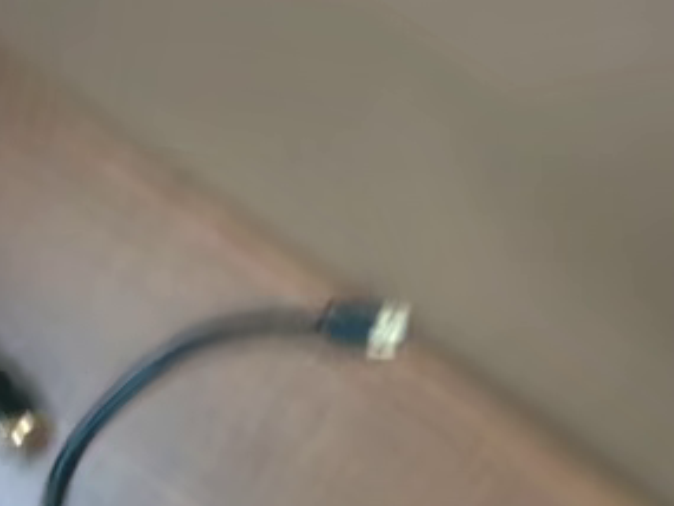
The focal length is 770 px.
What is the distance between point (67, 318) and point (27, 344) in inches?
0.66

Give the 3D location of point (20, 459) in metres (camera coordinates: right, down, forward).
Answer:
(-0.107, 0.070, 0.261)

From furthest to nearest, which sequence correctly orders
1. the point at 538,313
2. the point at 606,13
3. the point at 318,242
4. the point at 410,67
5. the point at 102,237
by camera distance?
the point at 102,237 → the point at 318,242 → the point at 538,313 → the point at 410,67 → the point at 606,13

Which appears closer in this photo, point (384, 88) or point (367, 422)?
point (384, 88)

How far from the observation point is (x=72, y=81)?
297 mm

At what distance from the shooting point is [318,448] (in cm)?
28.4

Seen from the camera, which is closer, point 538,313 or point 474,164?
point 474,164

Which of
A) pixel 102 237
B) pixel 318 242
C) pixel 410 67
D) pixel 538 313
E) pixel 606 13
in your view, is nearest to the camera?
pixel 606 13

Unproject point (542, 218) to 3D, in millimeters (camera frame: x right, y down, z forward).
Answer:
(58, -10, 214)

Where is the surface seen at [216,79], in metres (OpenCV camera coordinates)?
(-0.038, -0.056, 0.249)

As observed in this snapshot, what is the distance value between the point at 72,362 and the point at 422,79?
16.6 cm

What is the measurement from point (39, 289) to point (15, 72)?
0.090 metres

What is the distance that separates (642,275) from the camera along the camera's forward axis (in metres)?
0.209

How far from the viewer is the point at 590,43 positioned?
168 mm

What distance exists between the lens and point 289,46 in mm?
220

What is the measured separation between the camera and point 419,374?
1.005 ft

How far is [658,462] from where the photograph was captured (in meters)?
0.267

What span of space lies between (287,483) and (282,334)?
58 millimetres

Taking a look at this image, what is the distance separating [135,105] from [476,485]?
19.1 cm

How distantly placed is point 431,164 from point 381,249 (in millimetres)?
52

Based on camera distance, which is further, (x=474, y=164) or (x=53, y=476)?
(x=53, y=476)

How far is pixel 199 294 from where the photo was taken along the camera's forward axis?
30.5 cm

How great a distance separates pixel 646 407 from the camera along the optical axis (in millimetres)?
249
